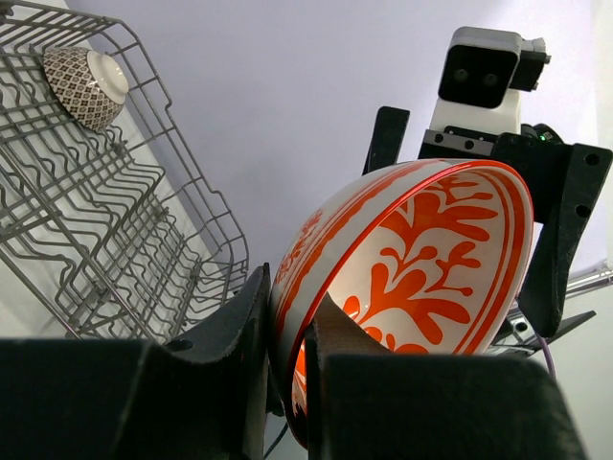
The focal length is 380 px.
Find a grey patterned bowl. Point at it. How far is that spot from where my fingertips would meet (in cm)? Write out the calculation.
Where the fingertips would meet: at (290, 277), depth ~ 14.9 cm
Grey patterned bowl: at (84, 84), depth ~ 47.9 cm
Ahead = object depth - fingertip depth = 47.9 - 14.9 = 33.0 cm
Right of the fingertips ~ -27.9 cm
Down from the fingertips ~ -20.8 cm
Distance = sqrt(ahead**2 + right**2 + down**2) = sqrt(33.0**2 + (-27.9)**2 + (-20.8)**2) = 48.0 cm
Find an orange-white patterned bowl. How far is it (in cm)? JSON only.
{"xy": [421, 259], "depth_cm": 16.2}
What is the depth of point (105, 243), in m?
0.467
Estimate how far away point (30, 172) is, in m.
0.396
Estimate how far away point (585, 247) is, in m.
0.953
